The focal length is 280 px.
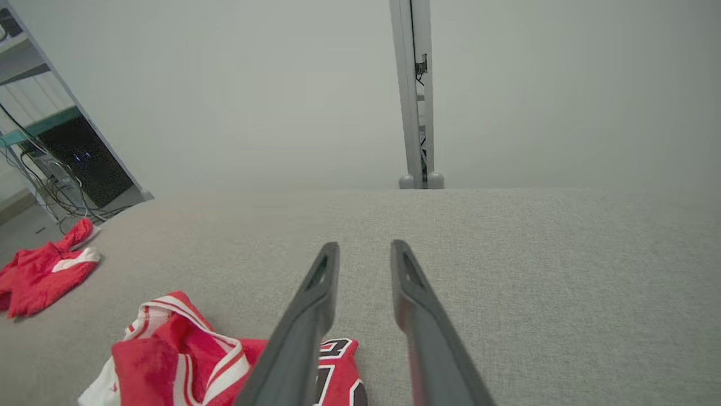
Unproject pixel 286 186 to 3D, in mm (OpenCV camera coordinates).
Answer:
(-220, -113, 832)

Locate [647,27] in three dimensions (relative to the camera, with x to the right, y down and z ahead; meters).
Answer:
(0.467, -0.321, 0.418)

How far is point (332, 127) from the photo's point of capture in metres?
0.676

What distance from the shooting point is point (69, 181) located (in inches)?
51.64

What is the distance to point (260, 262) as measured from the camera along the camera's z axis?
33.8cm

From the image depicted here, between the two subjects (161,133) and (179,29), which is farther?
(161,133)

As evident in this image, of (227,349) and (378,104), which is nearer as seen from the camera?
(227,349)

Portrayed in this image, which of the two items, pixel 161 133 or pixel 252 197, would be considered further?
pixel 161 133

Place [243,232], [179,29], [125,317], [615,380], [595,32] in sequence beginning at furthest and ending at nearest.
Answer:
[179,29] > [595,32] > [243,232] > [125,317] > [615,380]

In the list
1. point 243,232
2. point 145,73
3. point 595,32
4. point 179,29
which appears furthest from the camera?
point 145,73

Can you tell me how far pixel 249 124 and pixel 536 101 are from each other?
66.6 centimetres

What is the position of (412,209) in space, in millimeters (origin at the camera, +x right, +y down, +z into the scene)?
(70, -21, 375)

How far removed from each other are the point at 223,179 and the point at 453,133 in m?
0.693

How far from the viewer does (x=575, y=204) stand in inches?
13.06

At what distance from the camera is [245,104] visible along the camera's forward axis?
0.694m

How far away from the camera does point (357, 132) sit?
67.0 centimetres

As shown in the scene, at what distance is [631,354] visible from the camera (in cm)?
19.2

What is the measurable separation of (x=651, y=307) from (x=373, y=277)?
0.772 ft

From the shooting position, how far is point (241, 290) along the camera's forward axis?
30.7cm

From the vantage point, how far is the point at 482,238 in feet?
1.005

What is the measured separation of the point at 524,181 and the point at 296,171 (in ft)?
1.922

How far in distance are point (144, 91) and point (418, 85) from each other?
73.2cm

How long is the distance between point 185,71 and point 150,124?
0.244m
